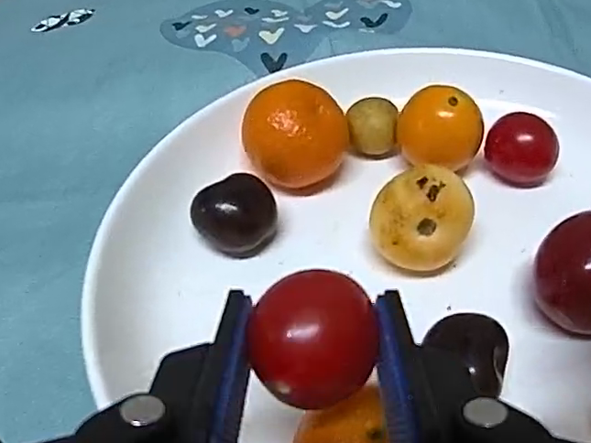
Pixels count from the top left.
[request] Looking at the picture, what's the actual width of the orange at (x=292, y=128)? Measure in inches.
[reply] 1.7 in
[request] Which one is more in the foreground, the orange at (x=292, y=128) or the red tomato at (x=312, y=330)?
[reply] The red tomato
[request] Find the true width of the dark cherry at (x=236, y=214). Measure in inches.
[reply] 1.2 in
